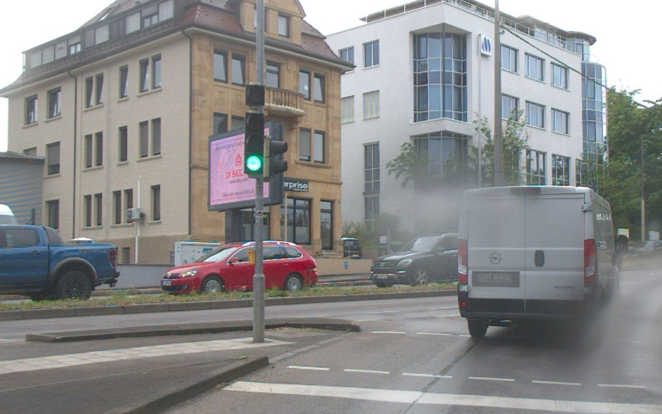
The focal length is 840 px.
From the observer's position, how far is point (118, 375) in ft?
26.6

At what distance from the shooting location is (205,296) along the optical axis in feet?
63.9

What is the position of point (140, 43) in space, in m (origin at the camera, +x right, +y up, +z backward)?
(-9.79, 8.02, -44.48)

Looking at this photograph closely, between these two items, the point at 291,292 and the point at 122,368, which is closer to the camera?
the point at 122,368

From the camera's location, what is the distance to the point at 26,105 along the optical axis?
55020 millimetres

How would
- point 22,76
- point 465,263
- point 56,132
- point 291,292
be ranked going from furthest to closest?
point 22,76 → point 56,132 → point 291,292 → point 465,263

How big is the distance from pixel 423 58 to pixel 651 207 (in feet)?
84.4

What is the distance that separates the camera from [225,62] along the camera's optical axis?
46.4 meters

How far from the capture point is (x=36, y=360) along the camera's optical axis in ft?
31.9

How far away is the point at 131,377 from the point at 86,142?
4333cm

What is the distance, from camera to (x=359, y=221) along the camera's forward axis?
194 ft

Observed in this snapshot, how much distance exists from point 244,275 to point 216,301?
3768mm

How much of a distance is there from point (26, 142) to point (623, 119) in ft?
167

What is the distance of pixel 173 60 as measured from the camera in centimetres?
4319

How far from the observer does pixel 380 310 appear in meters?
17.5

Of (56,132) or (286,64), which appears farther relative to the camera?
(56,132)

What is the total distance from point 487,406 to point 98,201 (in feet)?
142

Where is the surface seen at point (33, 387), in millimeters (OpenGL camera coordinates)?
(-2619, -1518, -7599)

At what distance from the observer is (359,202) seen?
59424 mm

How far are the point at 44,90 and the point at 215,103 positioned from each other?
16.0 meters

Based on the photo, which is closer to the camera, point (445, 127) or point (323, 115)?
point (323, 115)

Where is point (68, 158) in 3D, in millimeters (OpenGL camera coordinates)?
(-15310, 2711, -50584)

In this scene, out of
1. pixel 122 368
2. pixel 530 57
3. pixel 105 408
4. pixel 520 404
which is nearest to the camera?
pixel 105 408
